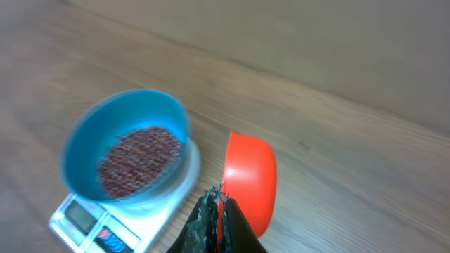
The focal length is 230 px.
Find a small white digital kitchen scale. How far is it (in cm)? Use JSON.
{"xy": [97, 228], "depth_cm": 31.6}
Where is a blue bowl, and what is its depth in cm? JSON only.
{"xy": [136, 109], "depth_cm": 35.8}
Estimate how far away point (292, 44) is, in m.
0.40
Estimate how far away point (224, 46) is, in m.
0.50
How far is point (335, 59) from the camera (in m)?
0.37
